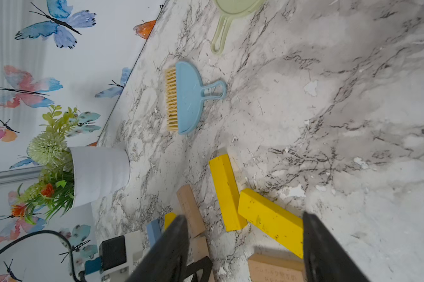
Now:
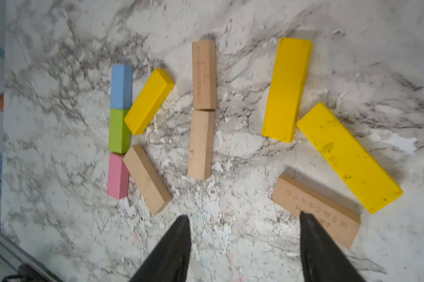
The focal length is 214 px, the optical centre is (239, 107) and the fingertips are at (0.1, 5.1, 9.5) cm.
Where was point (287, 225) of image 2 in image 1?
out of view
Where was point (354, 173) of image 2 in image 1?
[278, 231]
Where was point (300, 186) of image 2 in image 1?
[261, 259]
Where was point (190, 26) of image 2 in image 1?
[174, 175]
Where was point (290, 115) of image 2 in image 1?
[233, 208]
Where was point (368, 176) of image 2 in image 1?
[285, 229]
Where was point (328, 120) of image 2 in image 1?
[249, 200]
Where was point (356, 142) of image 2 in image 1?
[269, 207]
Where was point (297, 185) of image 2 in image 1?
[259, 260]
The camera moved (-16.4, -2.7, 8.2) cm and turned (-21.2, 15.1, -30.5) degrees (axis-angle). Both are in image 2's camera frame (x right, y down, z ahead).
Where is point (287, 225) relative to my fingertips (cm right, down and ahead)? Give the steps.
Same point in image 1: out of view, so can't triangulate
Estimated depth ≈ 21.8 cm
Right of the camera ≈ 4.9 cm
Down from the camera ≈ 11.3 cm
From the fingertips = (right, down, depth) - fingertips = (4.9, 11.3, 21.8) - (0.1, 5.1, 9.5) = (4.8, 6.2, 12.3) cm
Between the fingers? no
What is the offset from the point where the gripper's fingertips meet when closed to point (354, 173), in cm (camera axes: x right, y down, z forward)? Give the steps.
Same point in image 1: (278, 231)
Lens distortion: small
Without the rotation = (278, 231) rotated by (21.2, -15.1, 30.5) degrees = (180, 133)
Shift in x = 180 - 354 = -174 px
Pixels from centre = 180 - 239 = -59 px
Depth = (focal length × move right - pixels from centre × move ahead) / shift = (214 × (-16.4) - (-59) × 8.2) / (-174) = (-3509.6 - (-483.8)) / (-174) = -3025.8 / (-174) = 17.4 cm
Right of the camera ≈ 9.4 cm
Down from the camera ≈ 5.0 cm
From the fingertips = (right, down, depth) - fingertips = (9.4, 5.0, 17.4) - (0.1, 5.1, 9.5) = (9.3, -0.1, 7.9) cm
Between the fingers? no
